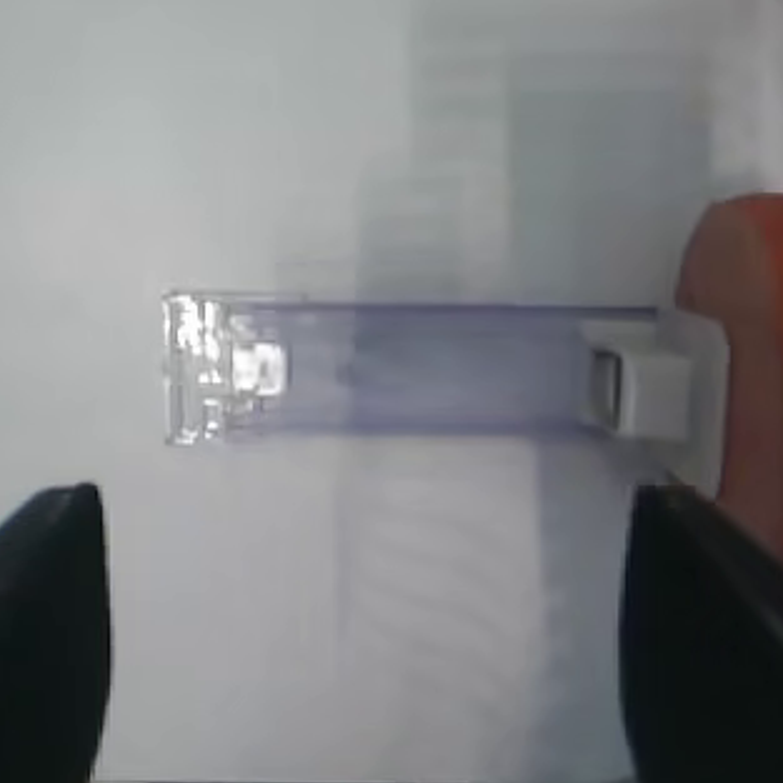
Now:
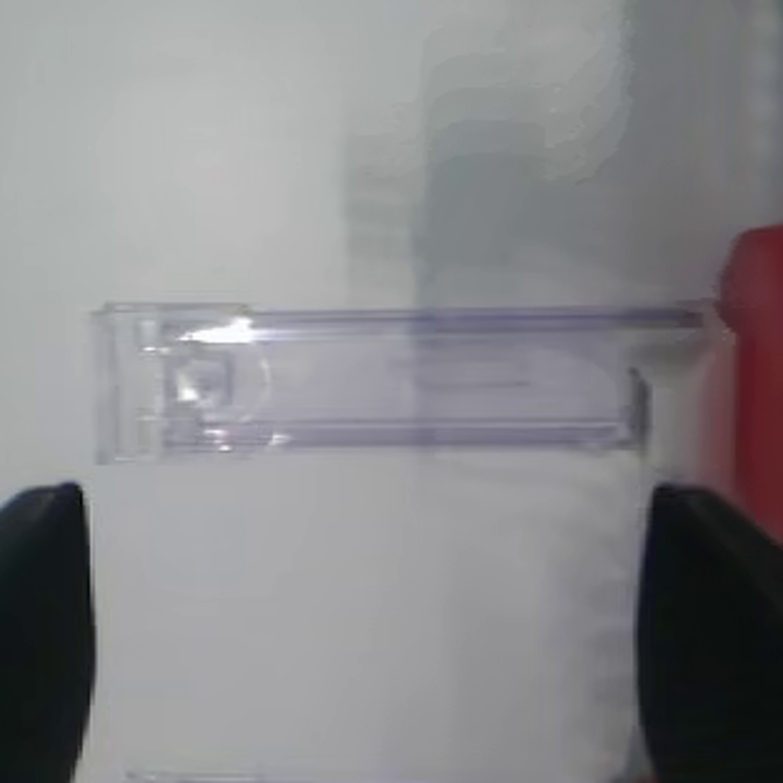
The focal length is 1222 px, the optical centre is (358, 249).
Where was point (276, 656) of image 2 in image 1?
[314, 155]
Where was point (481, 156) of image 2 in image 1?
out of view
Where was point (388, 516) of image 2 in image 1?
[434, 5]
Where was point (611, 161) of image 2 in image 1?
out of view
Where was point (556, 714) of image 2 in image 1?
[592, 214]
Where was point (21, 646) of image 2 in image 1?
on the gripper
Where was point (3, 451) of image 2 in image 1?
out of view
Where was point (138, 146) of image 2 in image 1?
out of view
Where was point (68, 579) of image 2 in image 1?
on the gripper
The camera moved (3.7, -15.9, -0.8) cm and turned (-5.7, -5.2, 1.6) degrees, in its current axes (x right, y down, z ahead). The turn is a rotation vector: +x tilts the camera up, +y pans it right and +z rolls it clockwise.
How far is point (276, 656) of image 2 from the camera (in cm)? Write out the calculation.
Same point in image 1: (314, 155)
Lens distortion: small
Without the rotation = (314, 155) rotated by (5.7, 5.2, -1.6) degrees = (421, 31)
Shift in y = 31 - 656 = -625 px
Pixels from centre = 31 - 249 = -218 px
Depth = (focal length * move down - pixels from centre * move ahead) / shift = (1222 * (-15.9) - (-218) * (-0.8)) / (-625) = (-19429.8 - 174.4) / (-625) = -19604.2 / (-625) = 31.4 cm
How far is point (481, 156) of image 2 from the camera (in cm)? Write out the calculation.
Same point in image 1: out of view, so can't triangulate
Estimated depth ≈ 28.9 cm
